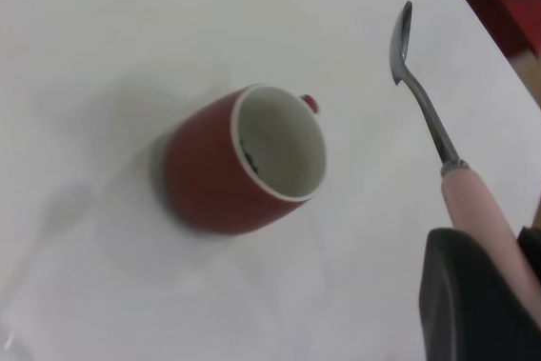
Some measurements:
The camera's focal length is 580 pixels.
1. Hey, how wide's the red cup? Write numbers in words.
Eleven centimetres.
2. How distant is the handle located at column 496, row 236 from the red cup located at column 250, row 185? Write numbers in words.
Twenty-three centimetres.
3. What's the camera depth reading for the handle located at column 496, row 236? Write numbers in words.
Twelve centimetres.
